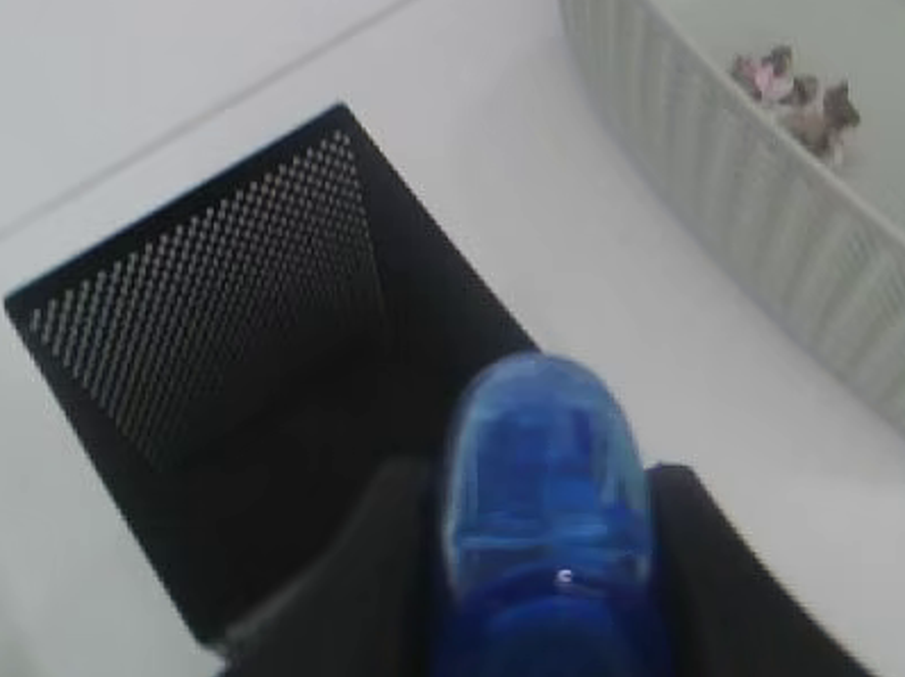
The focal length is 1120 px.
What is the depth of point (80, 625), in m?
0.27
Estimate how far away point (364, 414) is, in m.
0.29
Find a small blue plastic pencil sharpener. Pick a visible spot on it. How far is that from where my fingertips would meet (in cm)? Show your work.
Where the fingertips would meet: at (539, 548), depth ≈ 12.0 cm
Small blue plastic pencil sharpener: at (553, 675), depth ≈ 8.8 cm
Ahead = object depth − fingertip depth = 8.8 − 12.0 = -3.2 cm
Right of the fingertips ≈ 0.0 cm
Down from the fingertips ≈ 0.1 cm
Straight-line distance = √(ahead² + right² + down²) = √((-3.2)² + 0.0² + 0.1²) = 3.2 cm
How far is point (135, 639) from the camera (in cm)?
27.2
